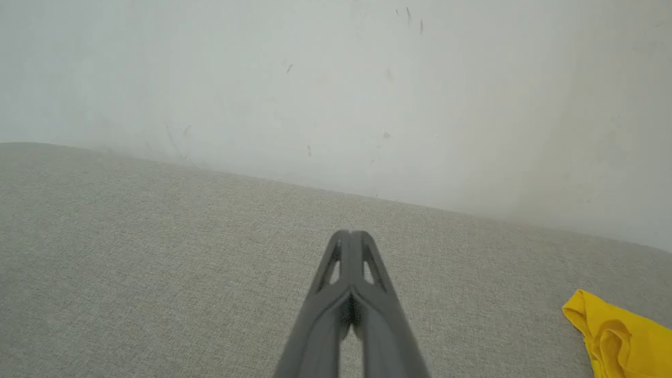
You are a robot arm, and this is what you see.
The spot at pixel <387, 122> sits 499 mm from the camera.
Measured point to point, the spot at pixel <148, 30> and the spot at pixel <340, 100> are 321 mm apart.
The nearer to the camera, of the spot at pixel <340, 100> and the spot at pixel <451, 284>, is the spot at pixel <451, 284>.
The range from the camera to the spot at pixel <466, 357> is 231 mm.
